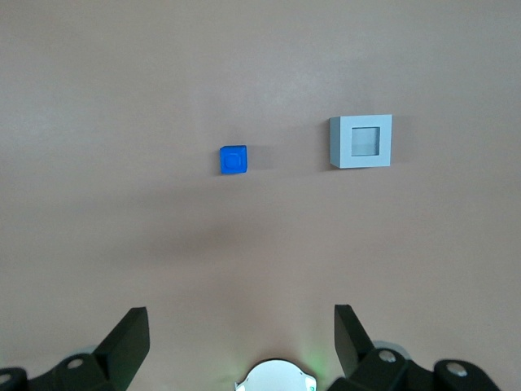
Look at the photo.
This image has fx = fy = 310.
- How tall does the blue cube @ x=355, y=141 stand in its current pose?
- approximately 81 millimetres
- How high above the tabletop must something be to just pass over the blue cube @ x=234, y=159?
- approximately 73 millimetres
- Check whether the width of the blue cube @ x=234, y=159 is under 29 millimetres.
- no
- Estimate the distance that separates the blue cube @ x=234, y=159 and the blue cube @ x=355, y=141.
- approximately 217 millimetres
